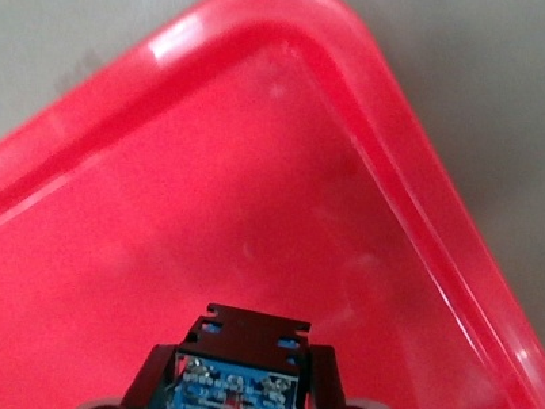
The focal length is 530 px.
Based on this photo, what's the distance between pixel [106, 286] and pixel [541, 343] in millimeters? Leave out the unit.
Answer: 198
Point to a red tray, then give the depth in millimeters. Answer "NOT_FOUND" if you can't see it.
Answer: [175, 210], 217 millimetres
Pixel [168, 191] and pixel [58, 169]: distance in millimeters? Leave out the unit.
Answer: 45
